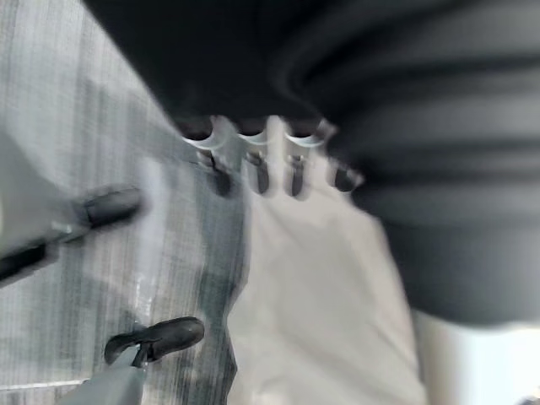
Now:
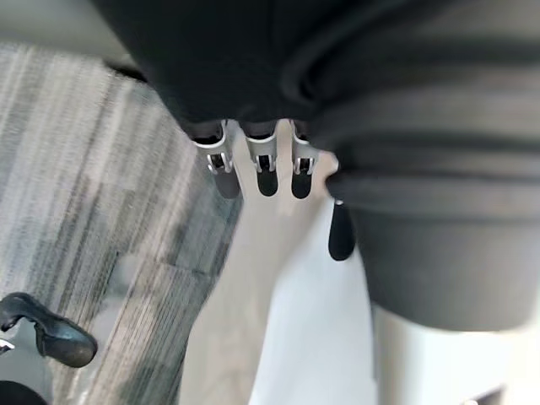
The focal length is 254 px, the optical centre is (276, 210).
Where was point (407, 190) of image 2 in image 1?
moved
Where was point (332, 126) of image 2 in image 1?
on the gripper
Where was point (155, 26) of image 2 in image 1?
on the gripper
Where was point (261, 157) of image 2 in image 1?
on the gripper
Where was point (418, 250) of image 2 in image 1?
on the gripper
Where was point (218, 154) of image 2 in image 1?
on the gripper
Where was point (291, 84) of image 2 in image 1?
on the gripper
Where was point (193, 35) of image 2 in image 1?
on the gripper
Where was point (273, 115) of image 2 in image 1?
on the gripper
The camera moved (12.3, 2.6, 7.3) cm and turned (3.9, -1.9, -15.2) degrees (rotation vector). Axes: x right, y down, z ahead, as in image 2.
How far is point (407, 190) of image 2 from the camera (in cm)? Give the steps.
Match in image 1: it moved, so can't triangulate
Estimated depth ≈ 5.5 cm
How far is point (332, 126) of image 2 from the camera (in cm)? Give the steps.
Match in image 1: it moves with the camera, so can't triangulate
Estimated depth ≈ 6.0 cm
